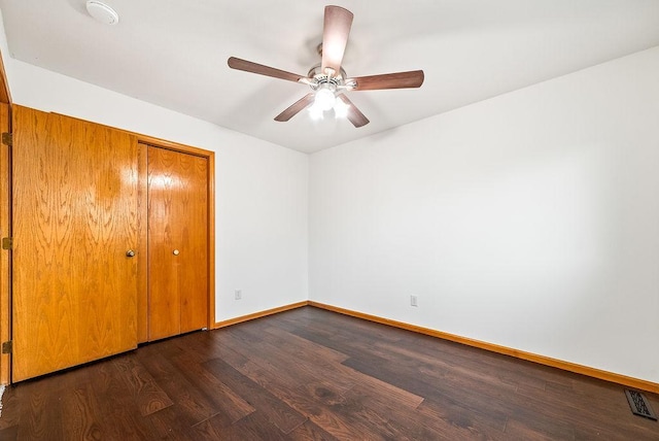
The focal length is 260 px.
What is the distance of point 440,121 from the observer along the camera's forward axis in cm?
296

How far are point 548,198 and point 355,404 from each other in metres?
2.33

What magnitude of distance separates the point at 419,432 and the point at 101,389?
222cm

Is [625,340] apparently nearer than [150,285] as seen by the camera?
Yes

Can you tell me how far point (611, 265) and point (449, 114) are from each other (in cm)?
195

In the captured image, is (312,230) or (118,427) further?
(312,230)

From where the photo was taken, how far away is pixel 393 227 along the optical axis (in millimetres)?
3342

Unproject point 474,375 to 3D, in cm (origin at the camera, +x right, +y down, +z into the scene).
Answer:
(117, 126, 212)

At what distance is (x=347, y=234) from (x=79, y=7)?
3.24m

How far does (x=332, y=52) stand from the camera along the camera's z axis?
5.15 feet

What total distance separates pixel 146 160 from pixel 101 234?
87 centimetres

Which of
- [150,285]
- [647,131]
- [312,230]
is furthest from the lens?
[312,230]

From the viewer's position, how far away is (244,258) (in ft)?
11.5

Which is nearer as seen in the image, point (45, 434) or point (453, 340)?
point (45, 434)

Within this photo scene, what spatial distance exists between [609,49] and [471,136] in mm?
1069

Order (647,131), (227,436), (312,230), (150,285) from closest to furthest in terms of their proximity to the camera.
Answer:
(227,436) → (647,131) → (150,285) → (312,230)

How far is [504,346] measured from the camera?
249cm

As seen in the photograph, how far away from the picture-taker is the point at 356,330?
313cm

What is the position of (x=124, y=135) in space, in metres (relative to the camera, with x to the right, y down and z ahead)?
(-1.95, -0.80, 2.47)

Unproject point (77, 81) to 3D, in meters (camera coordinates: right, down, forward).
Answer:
(-2.22, -1.22, 2.30)

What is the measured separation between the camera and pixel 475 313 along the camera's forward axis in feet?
8.76

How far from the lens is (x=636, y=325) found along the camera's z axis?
1.94 metres

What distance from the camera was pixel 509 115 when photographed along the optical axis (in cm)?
251
